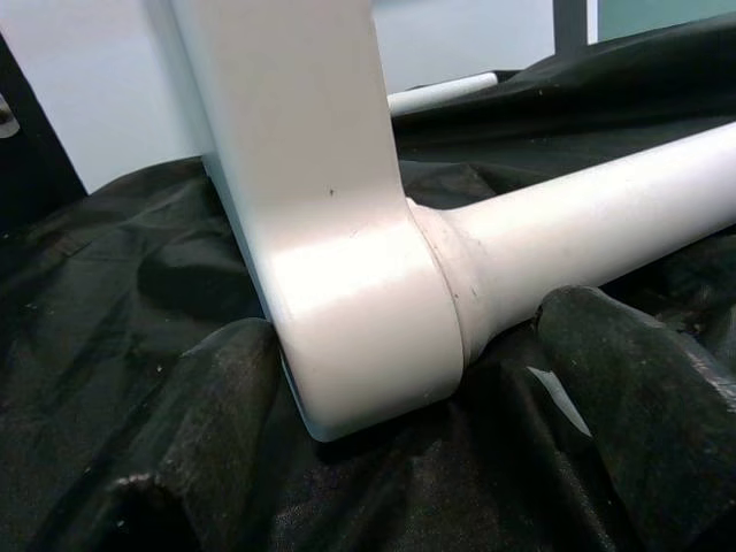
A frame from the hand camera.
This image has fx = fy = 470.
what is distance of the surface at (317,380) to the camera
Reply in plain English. It's about 9.5 cm away.
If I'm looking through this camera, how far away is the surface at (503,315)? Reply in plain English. The camera is 11.7 cm from the surface at (503,315).
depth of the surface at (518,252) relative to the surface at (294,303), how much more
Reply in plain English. My estimate is 2.4 cm.
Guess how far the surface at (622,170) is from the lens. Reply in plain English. Around 13.8 cm.
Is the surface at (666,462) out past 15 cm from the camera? Nope
